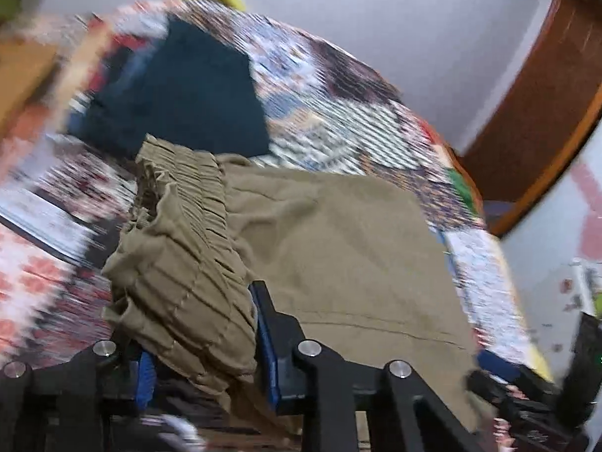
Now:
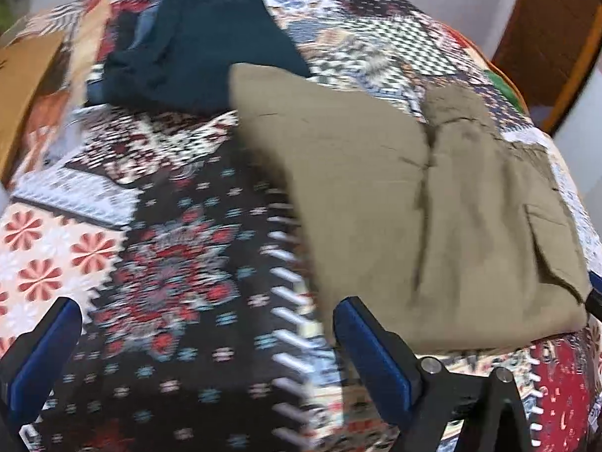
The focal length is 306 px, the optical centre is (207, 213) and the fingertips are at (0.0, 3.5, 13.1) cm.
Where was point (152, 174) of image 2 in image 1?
[104, 218]
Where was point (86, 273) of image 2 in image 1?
[29, 292]
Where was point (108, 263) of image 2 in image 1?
[50, 288]
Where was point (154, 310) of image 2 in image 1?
[82, 340]
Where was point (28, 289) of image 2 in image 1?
out of view
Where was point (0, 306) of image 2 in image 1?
out of view
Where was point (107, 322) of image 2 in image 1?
[41, 340]
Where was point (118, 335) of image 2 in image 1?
[49, 353]
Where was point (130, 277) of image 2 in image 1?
[69, 307]
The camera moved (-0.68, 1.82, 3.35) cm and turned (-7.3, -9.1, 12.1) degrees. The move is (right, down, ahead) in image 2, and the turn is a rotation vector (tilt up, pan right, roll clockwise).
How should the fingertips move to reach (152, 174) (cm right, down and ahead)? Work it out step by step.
Match in image 1: (104, 218)
Lens distortion: too large to triangulate
Depth ~ 27.6 cm
Right of the camera = (x - centre x) * depth / focal length = (152 - 207) * 27.6 / 306 = -5.0 cm
Down from the camera = (y - centre y) * depth / focal length = (174 - 213) * 27.6 / 306 = -3.5 cm
Offset = (right, down, depth) - fingertips = (-5.0, -3.5, 27.6) - (0.0, 3.5, 13.1) = (-5.0, -7.0, 14.5) cm
Between the fingers? no
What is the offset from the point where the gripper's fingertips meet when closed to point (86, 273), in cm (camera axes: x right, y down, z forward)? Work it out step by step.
Match in image 1: (29, 292)
Lens distortion: too large to triangulate
Depth ~ 23.7 cm
Right of the camera ~ -10.1 cm
Down from the camera ~ 5.0 cm
Offset = (right, down, depth) - fingertips = (-10.1, 5.0, 23.7) - (0.0, 3.5, 13.1) = (-10.1, 1.5, 10.6) cm
Between the fingers? no
